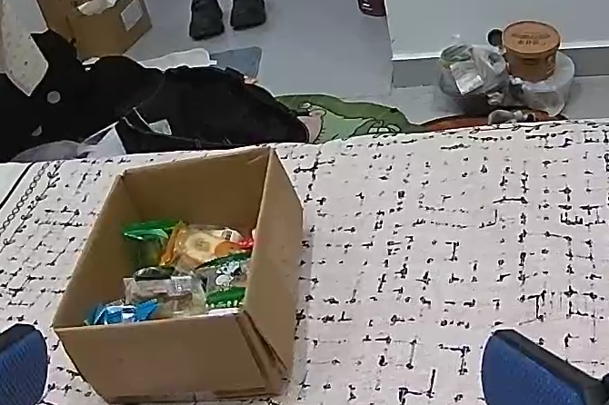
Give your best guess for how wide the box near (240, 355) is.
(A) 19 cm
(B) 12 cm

A

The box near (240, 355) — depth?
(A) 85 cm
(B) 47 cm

B

